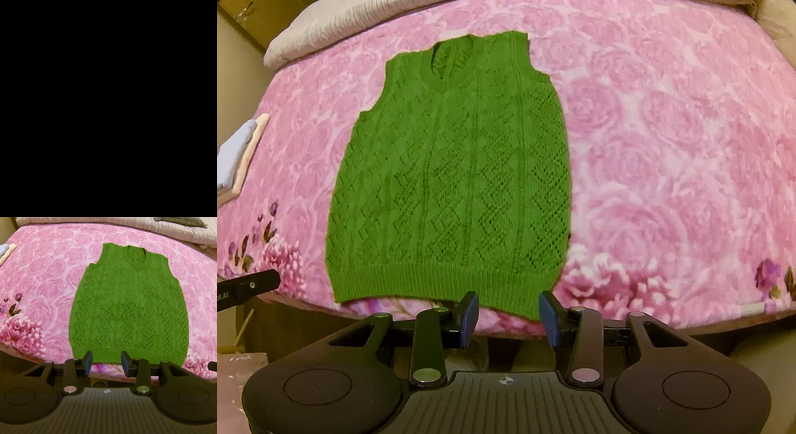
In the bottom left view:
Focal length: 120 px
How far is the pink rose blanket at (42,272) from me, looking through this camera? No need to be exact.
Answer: 464 millimetres
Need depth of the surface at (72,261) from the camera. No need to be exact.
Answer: 493 millimetres
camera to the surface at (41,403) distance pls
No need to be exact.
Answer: 45 millimetres
